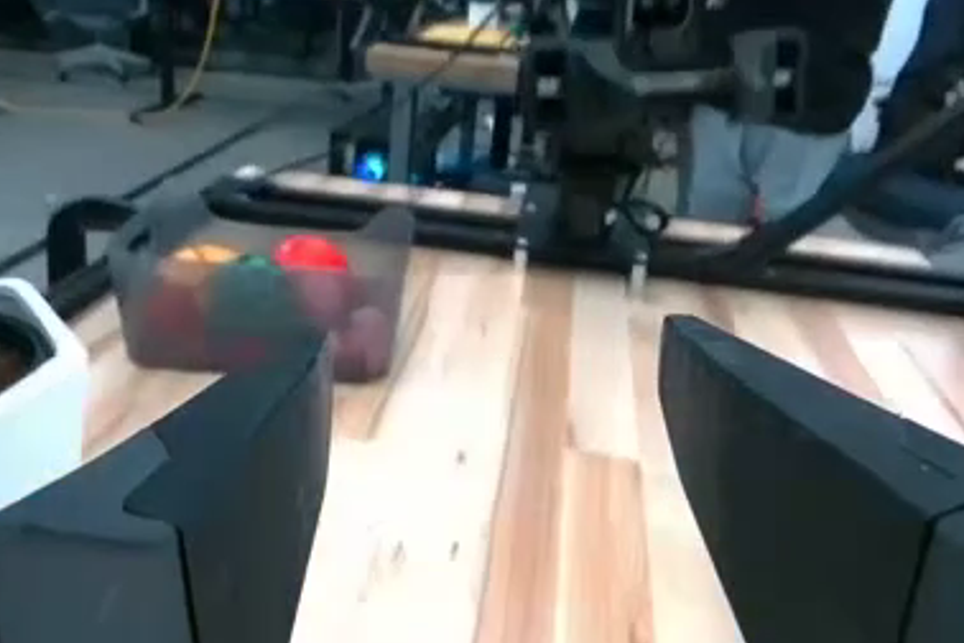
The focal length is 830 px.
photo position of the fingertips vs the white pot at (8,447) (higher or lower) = higher
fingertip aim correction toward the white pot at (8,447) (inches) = 5.0 left, 3.5 down
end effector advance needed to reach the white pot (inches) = 4.0
